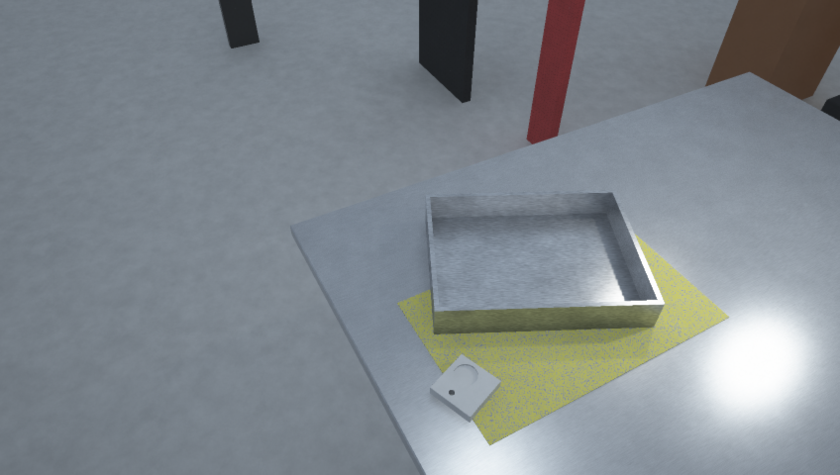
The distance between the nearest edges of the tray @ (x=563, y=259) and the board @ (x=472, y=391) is 48 mm.
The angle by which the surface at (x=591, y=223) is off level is 0°.
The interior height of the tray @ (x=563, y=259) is 51 mm.
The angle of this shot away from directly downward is 45°.
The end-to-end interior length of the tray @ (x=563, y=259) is 336 mm.
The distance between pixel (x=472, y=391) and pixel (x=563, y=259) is 318 mm.
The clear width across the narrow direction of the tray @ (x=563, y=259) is 254 mm.
